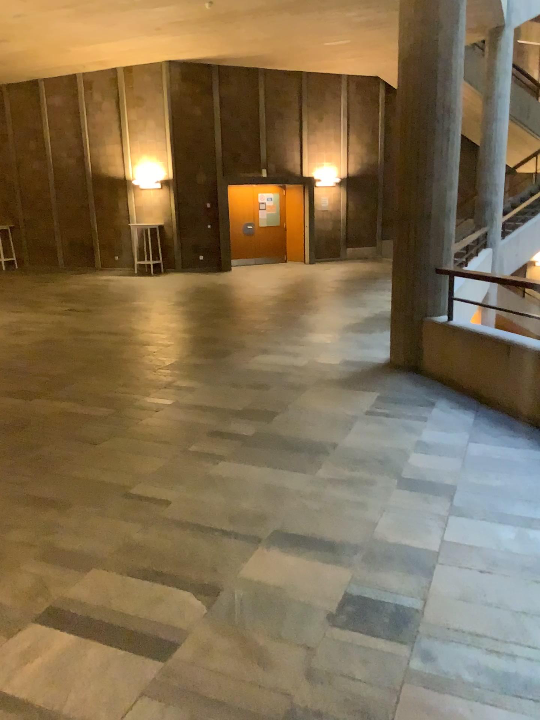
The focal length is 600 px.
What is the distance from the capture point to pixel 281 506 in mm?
3072

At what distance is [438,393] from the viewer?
482cm

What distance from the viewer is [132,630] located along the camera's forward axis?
7.15ft

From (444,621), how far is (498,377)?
8.48ft

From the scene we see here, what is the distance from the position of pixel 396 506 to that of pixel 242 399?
1964 millimetres

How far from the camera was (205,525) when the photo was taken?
290 centimetres

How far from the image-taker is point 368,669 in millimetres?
1972

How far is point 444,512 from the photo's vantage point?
296 centimetres

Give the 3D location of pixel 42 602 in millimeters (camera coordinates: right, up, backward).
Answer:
(-893, -984, -2354)

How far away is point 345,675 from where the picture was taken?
1.95 meters

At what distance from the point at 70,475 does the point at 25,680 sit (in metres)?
1.60

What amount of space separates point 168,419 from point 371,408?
1512 millimetres

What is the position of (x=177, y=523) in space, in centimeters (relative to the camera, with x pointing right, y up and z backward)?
(-45, -84, -293)

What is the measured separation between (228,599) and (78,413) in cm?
258

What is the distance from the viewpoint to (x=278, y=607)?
2.29 metres

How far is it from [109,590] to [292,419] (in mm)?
2118

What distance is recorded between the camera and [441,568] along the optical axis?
2.51 metres

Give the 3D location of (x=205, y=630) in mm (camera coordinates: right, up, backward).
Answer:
(-231, -1011, -2172)
